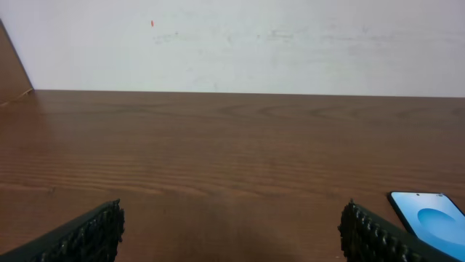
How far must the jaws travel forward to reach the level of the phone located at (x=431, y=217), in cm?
~13.9 cm.
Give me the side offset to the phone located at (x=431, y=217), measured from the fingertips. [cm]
Right 24.1 cm.
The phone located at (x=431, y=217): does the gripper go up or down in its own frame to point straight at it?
Down.
